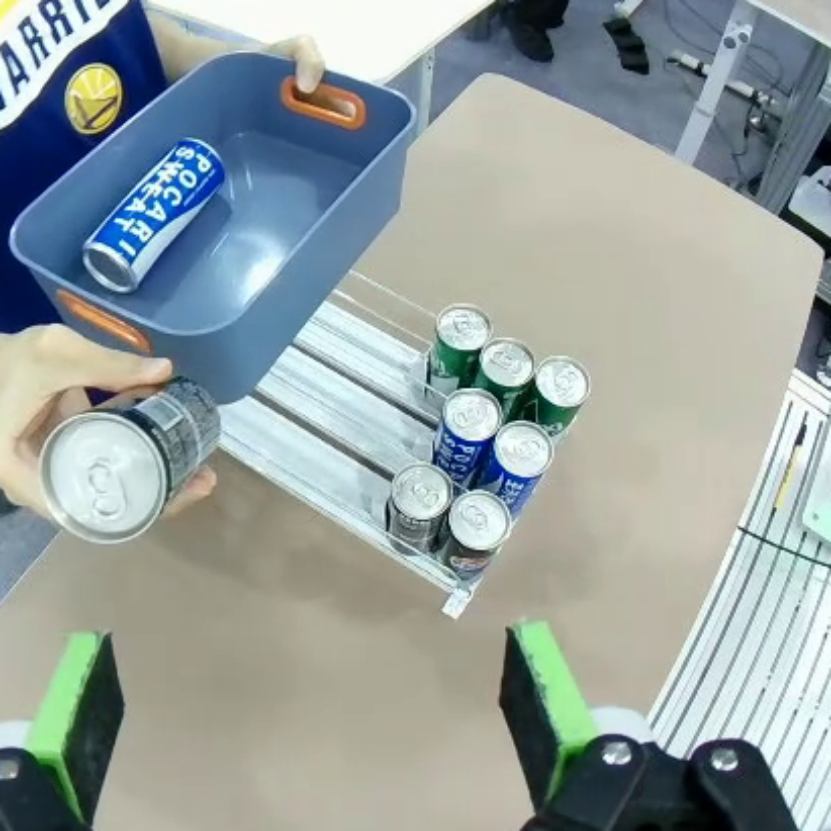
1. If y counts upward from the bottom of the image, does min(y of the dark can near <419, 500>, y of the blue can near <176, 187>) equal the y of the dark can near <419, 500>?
yes
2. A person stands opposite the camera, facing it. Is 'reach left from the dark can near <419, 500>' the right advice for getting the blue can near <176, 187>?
no
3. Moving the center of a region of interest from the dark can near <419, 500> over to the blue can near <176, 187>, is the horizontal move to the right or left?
left
